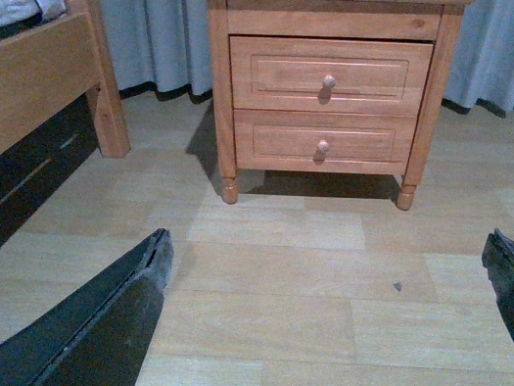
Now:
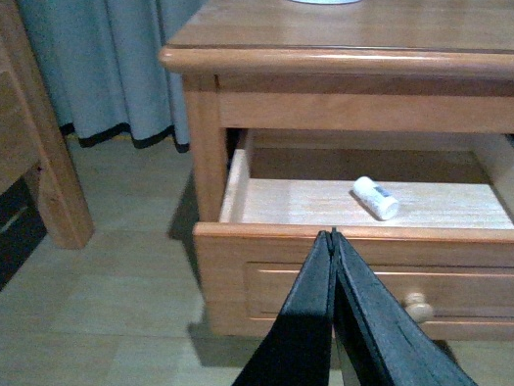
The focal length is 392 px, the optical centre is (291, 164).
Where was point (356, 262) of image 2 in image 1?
on the gripper
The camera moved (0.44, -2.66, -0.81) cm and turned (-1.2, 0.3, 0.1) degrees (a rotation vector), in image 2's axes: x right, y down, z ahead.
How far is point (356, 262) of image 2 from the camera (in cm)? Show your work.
Same point in image 1: it moves with the camera, so can't triangulate
Depth by eye ~ 8.6 cm
